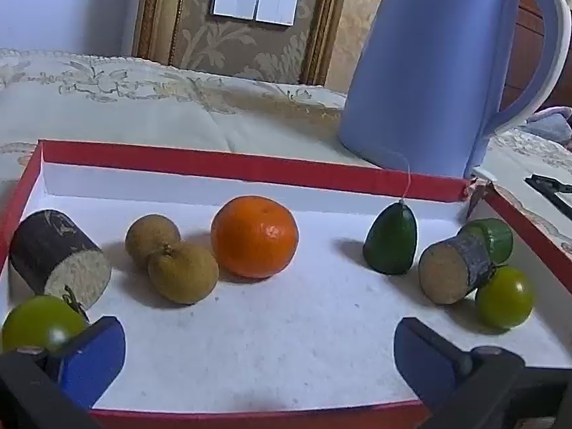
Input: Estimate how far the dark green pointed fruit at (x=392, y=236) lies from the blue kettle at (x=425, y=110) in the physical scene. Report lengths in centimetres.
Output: roughly 19 cm
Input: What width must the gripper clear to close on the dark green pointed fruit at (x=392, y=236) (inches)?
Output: roughly 1 in
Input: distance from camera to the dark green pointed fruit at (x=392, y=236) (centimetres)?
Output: roughly 28 cm
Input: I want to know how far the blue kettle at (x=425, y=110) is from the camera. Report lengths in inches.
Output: roughly 17 in
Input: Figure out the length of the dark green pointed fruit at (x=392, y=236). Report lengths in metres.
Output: roughly 0.04 m
